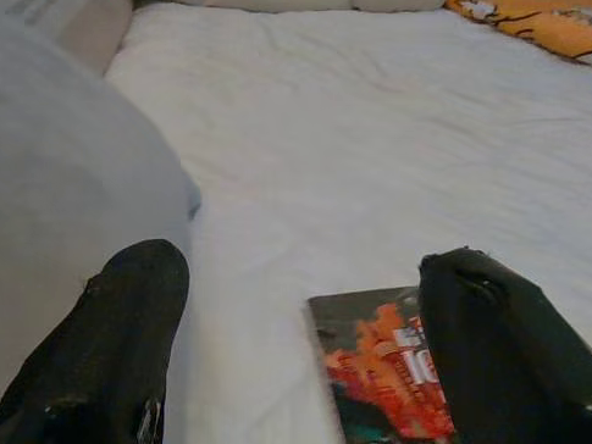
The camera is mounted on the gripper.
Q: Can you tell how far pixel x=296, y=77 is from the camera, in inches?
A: 30.0
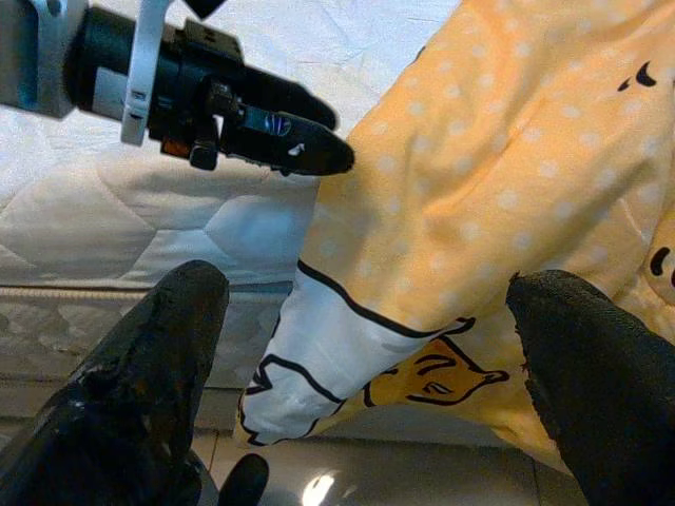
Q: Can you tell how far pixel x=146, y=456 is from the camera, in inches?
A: 2.5
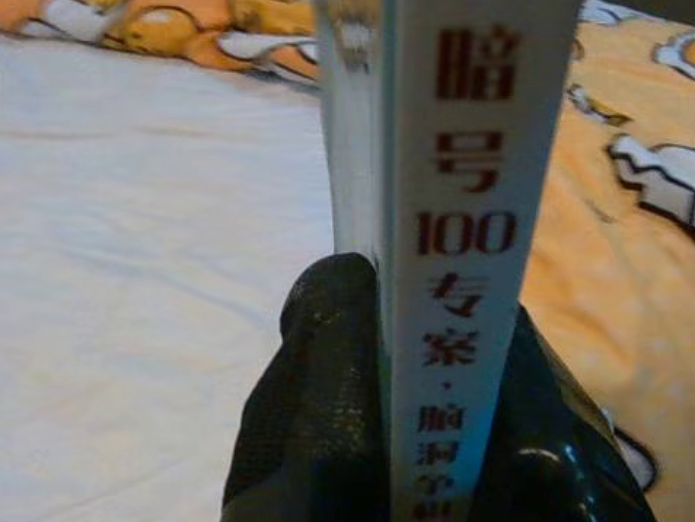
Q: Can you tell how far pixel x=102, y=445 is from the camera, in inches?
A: 12.9
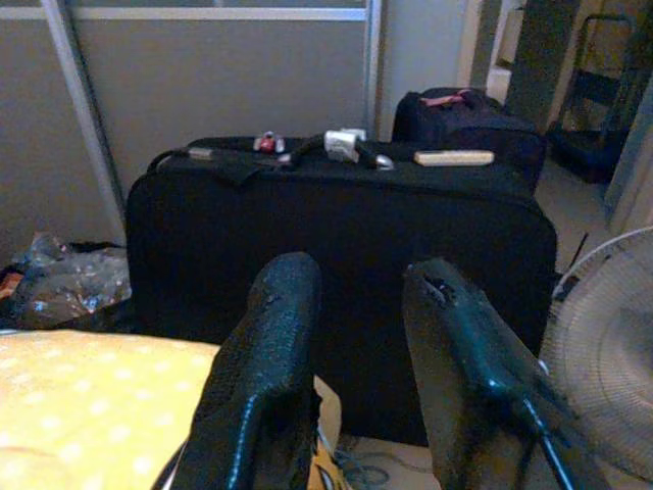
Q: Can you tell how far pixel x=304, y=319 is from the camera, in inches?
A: 2.8
